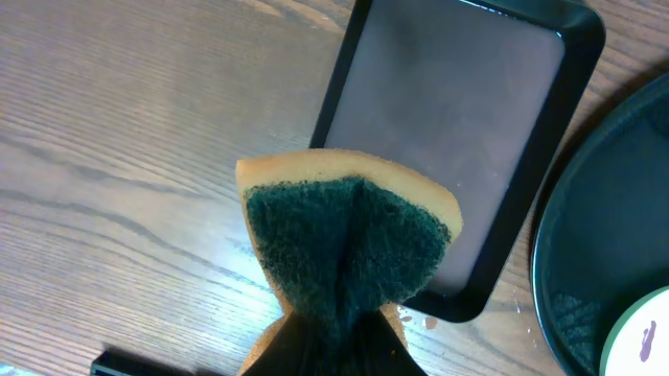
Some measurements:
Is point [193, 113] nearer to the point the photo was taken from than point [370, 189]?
no
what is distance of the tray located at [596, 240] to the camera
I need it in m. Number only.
0.308
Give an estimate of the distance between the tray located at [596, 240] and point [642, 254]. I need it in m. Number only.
0.044
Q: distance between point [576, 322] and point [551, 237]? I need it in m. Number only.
0.091
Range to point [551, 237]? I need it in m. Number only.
0.307
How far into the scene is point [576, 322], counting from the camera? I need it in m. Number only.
0.321
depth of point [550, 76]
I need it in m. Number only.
0.290
